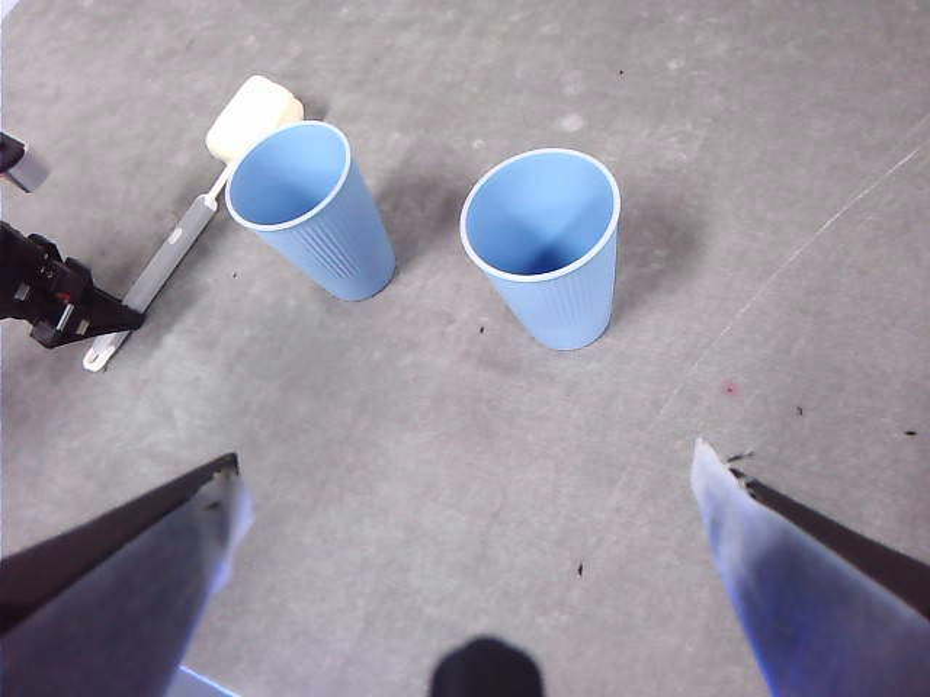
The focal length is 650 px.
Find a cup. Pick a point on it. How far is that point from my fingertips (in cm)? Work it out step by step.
Where the fingertips would meet: pixel (475, 472), depth: about 13.4 cm
Cup: pixel (541, 217), depth: about 38.9 cm
Forward = object depth - fingertip depth = 38.9 - 13.4 = 25.5 cm
Right of the fingertips: about 3.9 cm
Down from the fingertips: about -10.3 cm
Straight-line distance = sqrt(forward^2 + right^2 + down^2) = sqrt(25.5^2 + 3.9^2 + (-10.3)^2) = 27.8 cm
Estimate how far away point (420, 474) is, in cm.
40.5
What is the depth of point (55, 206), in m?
0.619
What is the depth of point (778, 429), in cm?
35.9
